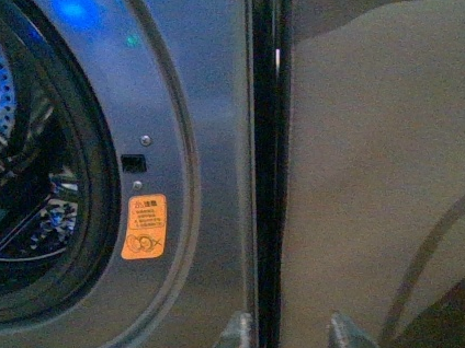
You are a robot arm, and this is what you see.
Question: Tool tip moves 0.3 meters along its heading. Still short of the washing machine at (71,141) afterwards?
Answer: No

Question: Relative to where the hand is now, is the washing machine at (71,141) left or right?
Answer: Left

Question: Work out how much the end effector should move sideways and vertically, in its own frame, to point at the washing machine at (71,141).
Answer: Left 0.136 meters, down 0.040 meters

